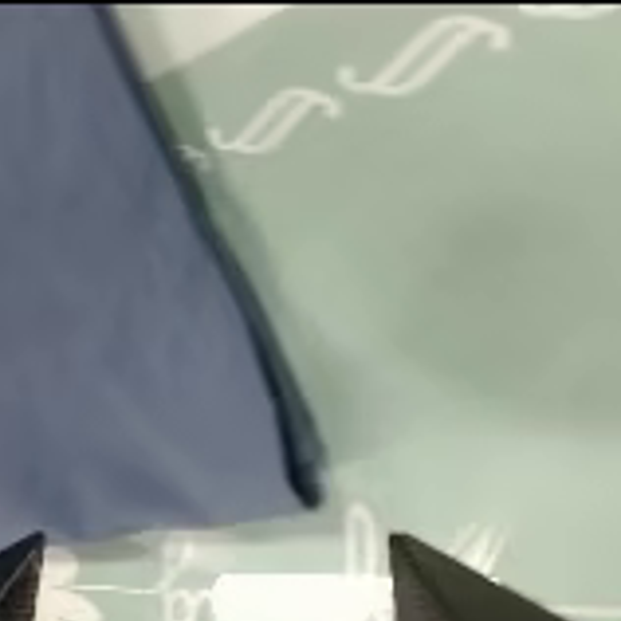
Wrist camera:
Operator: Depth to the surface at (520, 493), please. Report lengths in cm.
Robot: 19.6
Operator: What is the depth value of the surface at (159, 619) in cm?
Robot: 28.7
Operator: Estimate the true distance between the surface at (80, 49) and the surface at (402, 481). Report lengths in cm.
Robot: 12.7
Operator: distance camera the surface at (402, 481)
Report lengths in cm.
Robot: 21.2
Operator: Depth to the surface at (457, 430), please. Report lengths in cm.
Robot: 19.9
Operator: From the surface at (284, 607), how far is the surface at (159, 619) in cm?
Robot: 5.9
